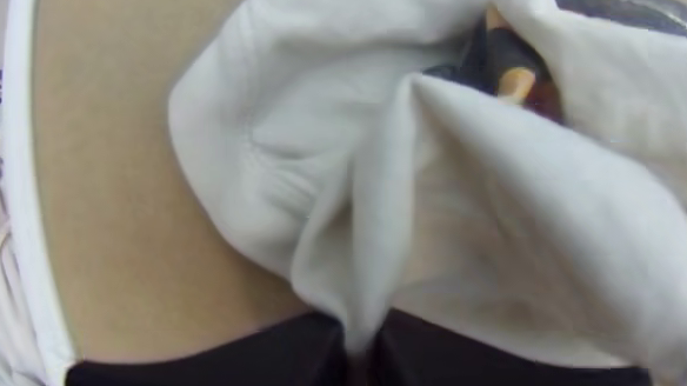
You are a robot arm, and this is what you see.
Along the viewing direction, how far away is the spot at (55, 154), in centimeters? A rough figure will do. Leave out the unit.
13
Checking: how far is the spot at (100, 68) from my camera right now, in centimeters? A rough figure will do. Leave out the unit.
13
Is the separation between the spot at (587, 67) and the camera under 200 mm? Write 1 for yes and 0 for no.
1
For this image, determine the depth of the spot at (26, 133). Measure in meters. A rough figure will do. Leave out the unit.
0.13
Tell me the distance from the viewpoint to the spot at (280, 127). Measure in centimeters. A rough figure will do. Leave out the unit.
13
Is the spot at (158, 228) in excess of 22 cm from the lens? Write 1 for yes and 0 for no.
0
